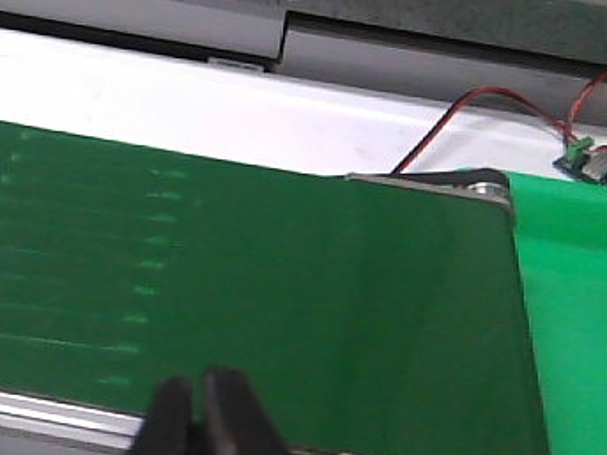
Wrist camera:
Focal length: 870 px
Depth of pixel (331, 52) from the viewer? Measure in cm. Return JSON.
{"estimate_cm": 58.0}
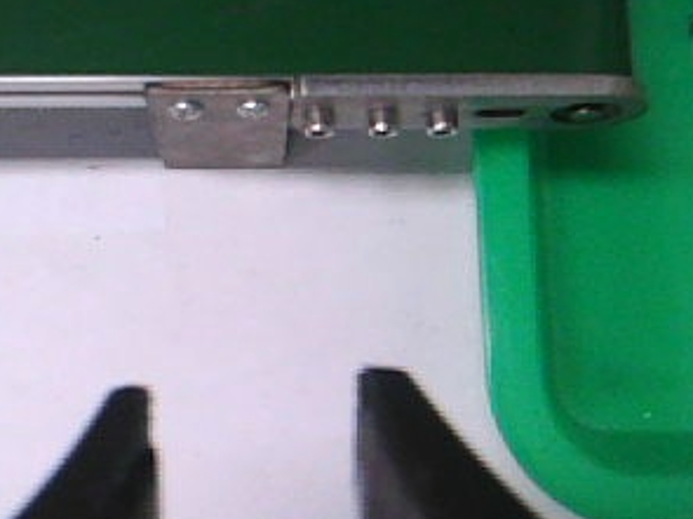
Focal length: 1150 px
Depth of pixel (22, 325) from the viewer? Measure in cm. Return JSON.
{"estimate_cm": 30.6}
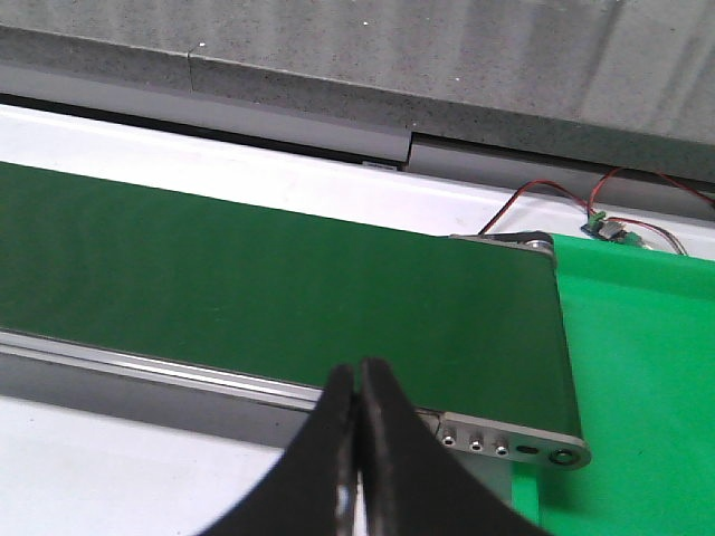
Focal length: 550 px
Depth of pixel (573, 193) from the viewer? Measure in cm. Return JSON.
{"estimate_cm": 57.1}
